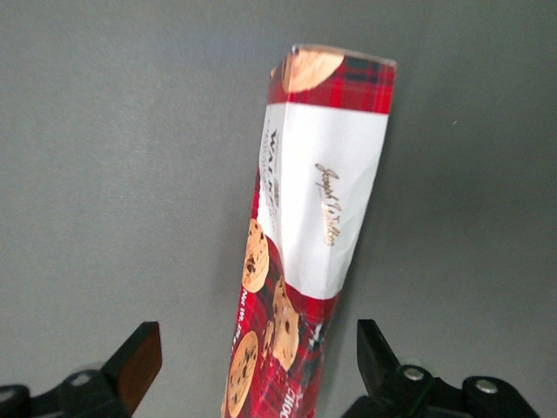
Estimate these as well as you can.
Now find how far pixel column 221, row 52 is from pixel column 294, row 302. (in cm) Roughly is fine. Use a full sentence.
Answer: The real-world distance between pixel column 294, row 302 and pixel column 221, row 52 is approximately 15 centimetres.
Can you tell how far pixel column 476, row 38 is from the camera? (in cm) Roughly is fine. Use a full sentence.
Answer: The depth of pixel column 476, row 38 is 20 centimetres.
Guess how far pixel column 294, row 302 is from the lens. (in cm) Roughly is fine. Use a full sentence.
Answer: Looking through the camera, pixel column 294, row 302 is about 13 centimetres away.
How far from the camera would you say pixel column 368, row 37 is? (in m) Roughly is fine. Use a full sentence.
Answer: Pixel column 368, row 37 appears at a camera distance of 0.20 metres.
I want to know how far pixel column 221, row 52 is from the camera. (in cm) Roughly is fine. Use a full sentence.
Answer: The z-distance from the camera to pixel column 221, row 52 is 19 centimetres.
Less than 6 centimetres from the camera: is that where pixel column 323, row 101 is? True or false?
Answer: False
